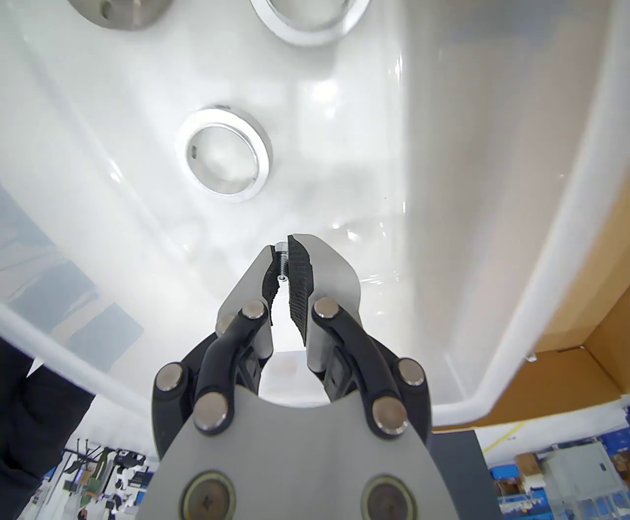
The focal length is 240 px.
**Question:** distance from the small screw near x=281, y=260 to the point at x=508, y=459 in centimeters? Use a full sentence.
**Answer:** The real-world distance between the small screw near x=281, y=260 and the point at x=508, y=459 is approximately 688.7 centimeters.

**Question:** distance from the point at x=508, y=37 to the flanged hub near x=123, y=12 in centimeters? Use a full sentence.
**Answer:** The real-world distance between the point at x=508, y=37 and the flanged hub near x=123, y=12 is approximately 14.0 centimeters.

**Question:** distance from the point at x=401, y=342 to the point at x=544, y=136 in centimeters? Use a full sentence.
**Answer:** The real-world distance between the point at x=401, y=342 and the point at x=544, y=136 is approximately 13.6 centimeters.

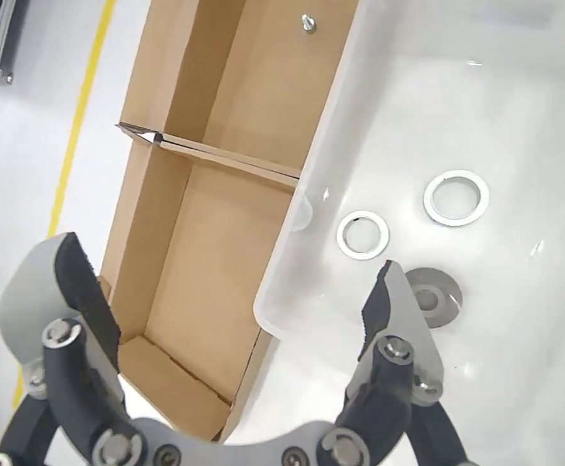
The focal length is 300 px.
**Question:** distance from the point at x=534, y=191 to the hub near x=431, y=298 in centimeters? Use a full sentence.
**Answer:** The real-world distance between the point at x=534, y=191 and the hub near x=431, y=298 is approximately 12.1 centimeters.

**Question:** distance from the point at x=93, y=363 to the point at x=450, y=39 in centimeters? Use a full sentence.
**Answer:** The real-world distance between the point at x=93, y=363 and the point at x=450, y=39 is approximately 35.2 centimeters.

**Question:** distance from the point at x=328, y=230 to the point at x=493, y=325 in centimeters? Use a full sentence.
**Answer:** The real-world distance between the point at x=328, y=230 and the point at x=493, y=325 is approximately 16.8 centimeters.

